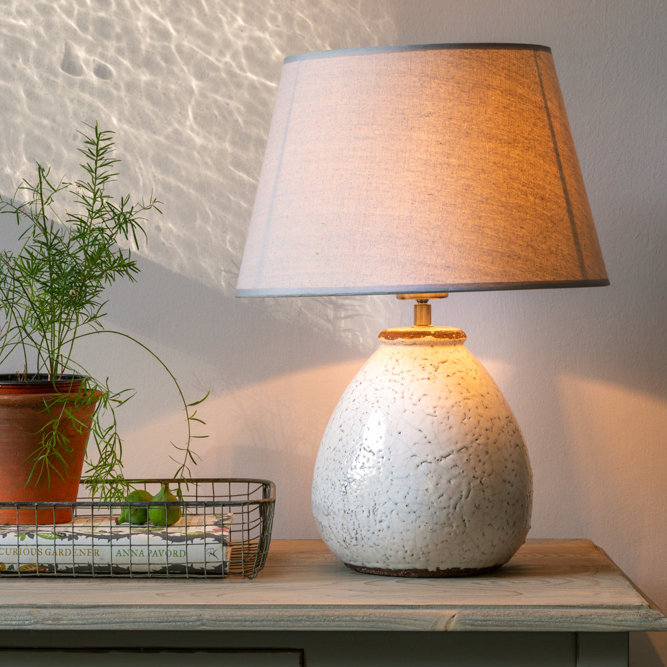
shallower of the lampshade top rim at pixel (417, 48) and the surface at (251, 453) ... the lampshade top rim at pixel (417, 48)
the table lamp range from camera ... 3.5 feet
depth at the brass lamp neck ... 4.1 feet
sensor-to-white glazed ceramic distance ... 3.8 feet
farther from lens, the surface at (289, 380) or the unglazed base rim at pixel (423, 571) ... the surface at (289, 380)
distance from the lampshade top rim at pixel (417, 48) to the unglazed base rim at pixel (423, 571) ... 1.6 feet
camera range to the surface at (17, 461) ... 4.0 feet
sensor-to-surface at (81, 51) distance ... 4.8 feet
